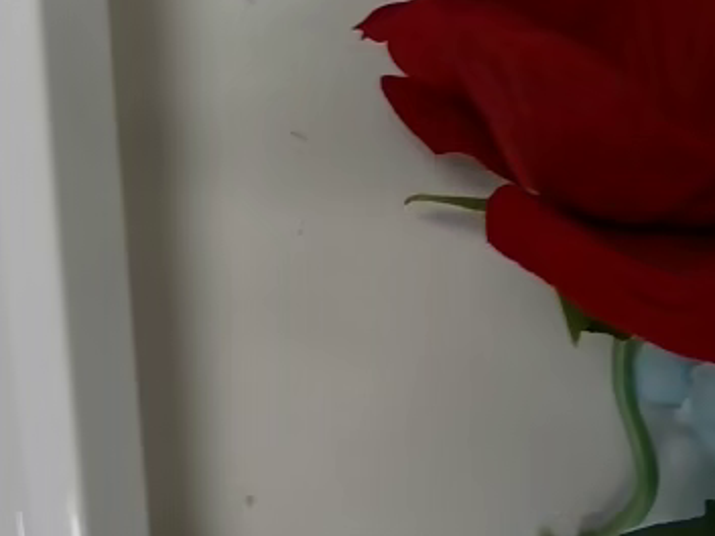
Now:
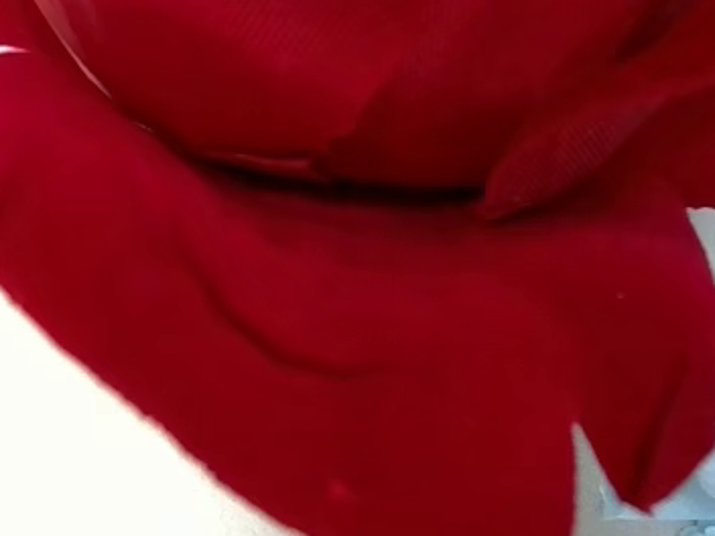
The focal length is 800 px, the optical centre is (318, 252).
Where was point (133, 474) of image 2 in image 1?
[476, 387]
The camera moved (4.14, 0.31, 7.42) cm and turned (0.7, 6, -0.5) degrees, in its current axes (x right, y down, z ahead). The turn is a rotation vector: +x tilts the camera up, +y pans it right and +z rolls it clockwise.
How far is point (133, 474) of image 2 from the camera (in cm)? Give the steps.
In image 1: (476, 387)
Lens distortion: small
Corrected for the turn = (476, 387) rotated by (-0.7, -6, 0.5) degrees = (389, 396)
Shift in x = 389 - 133 = 256 px
Pixels from centre = 389 - 318 = 71 px
Depth = (focal length * move right - pixels from centre * move ahead) / shift = (800 * 4.14 - 71 * 7.42) / 256 = (3312 - 526.82) / 256 = 2785.18 / 256 = 10.9 cm
